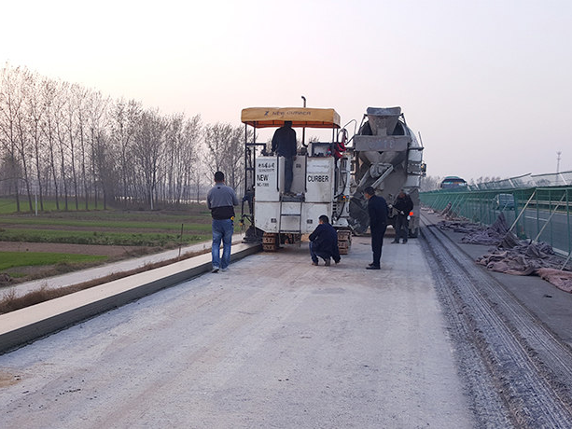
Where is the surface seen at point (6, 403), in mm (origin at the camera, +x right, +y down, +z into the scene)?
(-2251, 1524, 4317)

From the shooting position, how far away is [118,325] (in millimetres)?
6903

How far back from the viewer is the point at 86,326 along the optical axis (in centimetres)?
682

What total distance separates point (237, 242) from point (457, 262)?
6.66 metres

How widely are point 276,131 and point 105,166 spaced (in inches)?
2626

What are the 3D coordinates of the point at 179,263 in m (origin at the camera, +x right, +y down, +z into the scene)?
(-2.35, 1.08, 11.92)

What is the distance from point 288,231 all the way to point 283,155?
2209 mm

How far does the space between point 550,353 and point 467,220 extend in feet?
100

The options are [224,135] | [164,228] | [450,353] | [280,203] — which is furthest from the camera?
[224,135]

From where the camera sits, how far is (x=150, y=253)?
22.7 metres

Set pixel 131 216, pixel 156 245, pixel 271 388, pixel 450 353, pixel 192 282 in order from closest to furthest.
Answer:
pixel 271 388
pixel 450 353
pixel 192 282
pixel 156 245
pixel 131 216

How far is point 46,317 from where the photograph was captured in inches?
254

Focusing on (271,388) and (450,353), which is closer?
(271,388)

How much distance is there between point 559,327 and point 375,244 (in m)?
5.57

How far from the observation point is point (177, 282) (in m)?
10.2

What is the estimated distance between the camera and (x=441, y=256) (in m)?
16.3

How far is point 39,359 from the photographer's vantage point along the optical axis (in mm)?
5462

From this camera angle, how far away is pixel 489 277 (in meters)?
12.0

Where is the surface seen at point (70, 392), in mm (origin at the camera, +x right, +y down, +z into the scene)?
(-1849, 1525, 4606)

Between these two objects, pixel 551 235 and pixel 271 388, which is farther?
pixel 551 235

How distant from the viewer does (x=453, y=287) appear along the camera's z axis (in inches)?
417

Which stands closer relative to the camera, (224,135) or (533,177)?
(533,177)

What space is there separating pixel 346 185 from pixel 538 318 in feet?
28.0
